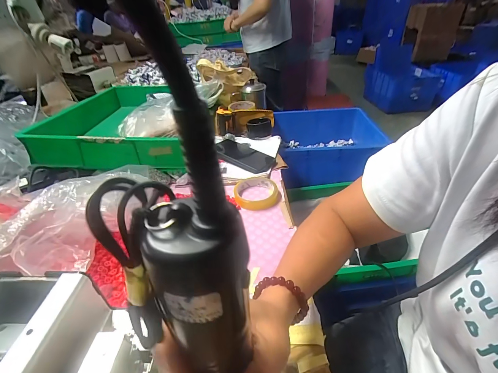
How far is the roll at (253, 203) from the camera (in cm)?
53.4
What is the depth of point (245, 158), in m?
0.638
